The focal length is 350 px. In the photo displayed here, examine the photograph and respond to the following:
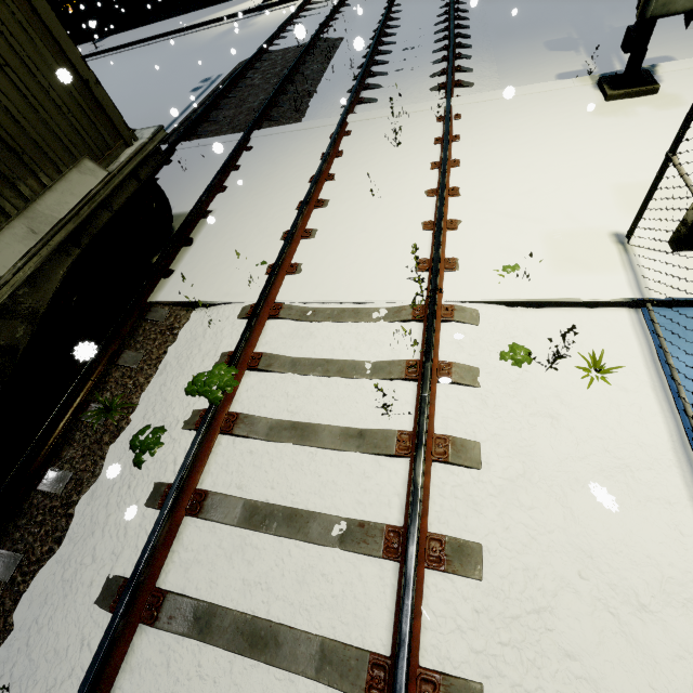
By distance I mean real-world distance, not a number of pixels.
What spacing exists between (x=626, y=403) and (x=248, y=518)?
3.41 m

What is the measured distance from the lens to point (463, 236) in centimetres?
443

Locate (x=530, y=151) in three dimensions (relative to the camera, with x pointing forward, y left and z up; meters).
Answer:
(5.23, -2.77, 2.95)

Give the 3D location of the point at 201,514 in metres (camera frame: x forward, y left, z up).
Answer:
(3.05, 1.27, -1.48)

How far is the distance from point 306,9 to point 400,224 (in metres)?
16.9

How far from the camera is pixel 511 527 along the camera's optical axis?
2.61 m

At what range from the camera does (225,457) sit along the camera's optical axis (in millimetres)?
3410

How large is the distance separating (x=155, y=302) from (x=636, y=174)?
675 cm

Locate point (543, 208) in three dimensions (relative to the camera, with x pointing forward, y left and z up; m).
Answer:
(4.43, -2.51, 1.77)

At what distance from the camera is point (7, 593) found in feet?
10.4

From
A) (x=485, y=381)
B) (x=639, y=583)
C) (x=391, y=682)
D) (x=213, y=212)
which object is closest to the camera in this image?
(x=391, y=682)

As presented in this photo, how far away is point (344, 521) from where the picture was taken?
2826 mm

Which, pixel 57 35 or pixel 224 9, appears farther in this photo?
pixel 224 9

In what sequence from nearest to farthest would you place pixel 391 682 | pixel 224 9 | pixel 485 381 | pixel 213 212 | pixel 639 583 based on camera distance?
pixel 391 682 → pixel 639 583 → pixel 485 381 → pixel 213 212 → pixel 224 9

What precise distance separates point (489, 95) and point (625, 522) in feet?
23.6

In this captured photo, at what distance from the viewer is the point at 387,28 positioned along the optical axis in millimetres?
10898

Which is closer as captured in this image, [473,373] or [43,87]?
[473,373]

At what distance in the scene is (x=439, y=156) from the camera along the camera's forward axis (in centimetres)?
570

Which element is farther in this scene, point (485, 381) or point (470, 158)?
point (470, 158)

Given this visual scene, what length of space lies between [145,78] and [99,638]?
1988 cm

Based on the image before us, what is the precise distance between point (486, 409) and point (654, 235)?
282 cm

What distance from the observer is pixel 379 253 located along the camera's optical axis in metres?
4.59

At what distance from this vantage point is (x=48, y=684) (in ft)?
8.63
